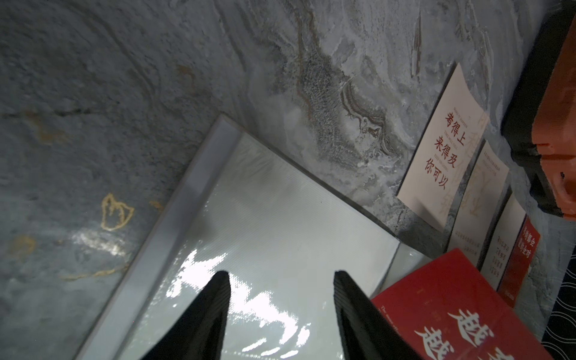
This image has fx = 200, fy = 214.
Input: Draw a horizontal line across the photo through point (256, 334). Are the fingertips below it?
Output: no
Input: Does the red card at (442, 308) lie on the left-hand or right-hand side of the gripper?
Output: right
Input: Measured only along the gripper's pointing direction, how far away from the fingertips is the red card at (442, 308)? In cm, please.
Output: 3.5cm
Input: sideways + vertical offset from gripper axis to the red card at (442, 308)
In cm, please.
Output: right by 12.8cm / down by 7.8cm
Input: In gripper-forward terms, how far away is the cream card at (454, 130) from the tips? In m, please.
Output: 0.154m
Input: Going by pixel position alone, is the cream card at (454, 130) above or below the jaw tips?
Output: above
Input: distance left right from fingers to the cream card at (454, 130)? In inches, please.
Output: right by 7.4in
